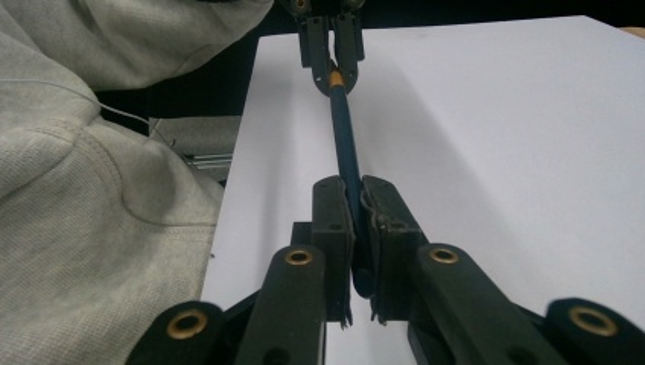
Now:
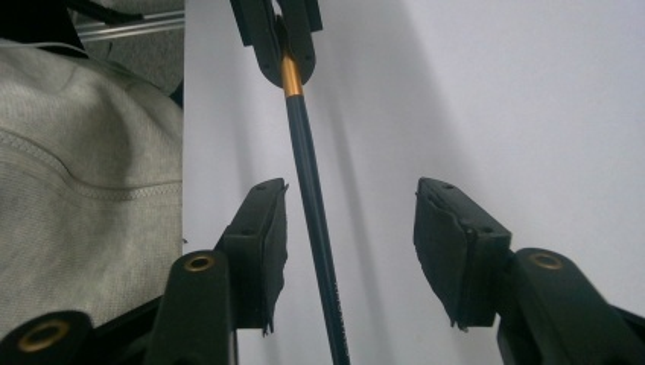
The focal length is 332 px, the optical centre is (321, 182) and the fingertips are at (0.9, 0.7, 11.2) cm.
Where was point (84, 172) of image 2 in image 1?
[133, 200]
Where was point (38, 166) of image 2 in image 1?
[107, 171]
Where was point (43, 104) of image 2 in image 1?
[124, 138]
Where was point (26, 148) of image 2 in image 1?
[104, 156]
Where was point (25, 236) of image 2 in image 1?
[71, 225]
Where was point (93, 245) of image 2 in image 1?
[118, 263]
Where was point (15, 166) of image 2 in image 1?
[92, 162]
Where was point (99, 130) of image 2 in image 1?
[155, 176]
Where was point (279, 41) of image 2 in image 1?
[330, 58]
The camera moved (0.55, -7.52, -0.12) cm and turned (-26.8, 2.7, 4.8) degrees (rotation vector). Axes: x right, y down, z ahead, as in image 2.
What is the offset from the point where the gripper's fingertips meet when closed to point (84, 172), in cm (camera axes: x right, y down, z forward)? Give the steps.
In image 1: (133, 200)
Lens distortion: small
Corrected for the turn = (133, 200) rotated by (26.8, -2.7, -4.8) degrees = (91, 54)
Parallax in y = 54 - 172 = -118 px
Pixels from centre = 54 - 182 = -128 px
Depth = (focal length * move down - pixels from centre * move ahead) / parallax = (332 * (-7.52) - (-128) * (-0.12)) / (-118) = (-2496.64 - 15.36) / (-118) = -2512 / (-118) = 21.3 cm
Right of the camera ~ -15.4 cm
Down from the camera ~ -0.6 cm
From the fingertips = (right, down, depth) - fingertips = (-15.4, -0.6, 21.3) - (0.9, 0.7, 11.2) = (-16.3, -1.3, 10.1) cm
Would closing now pinch that exact spot? no
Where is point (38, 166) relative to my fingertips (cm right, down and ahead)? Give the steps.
In image 1: (107, 171)
Lens distortion: small
Corrected for the turn = (107, 171) rotated by (26.8, -2.7, -4.8) degrees = (47, 20)
Parallax in y = 20 - 166 = -146 px
Pixels from centre = 20 - 182 = -162 px
Depth = (focal length * move down - pixels from centre * move ahead) / parallax = (332 * (-7.52) - (-162) * (-0.12)) / (-146) = (-2496.64 - 19.44) / (-146) = -2516.08 / (-146) = 17.2 cm
Right of the camera ~ -14.8 cm
Down from the camera ~ -0.8 cm
From the fingertips = (right, down, depth) - fingertips = (-14.8, -0.8, 17.2) - (0.9, 0.7, 11.2) = (-15.7, -1.5, 6.0) cm
Would closing now pinch that exact spot? no
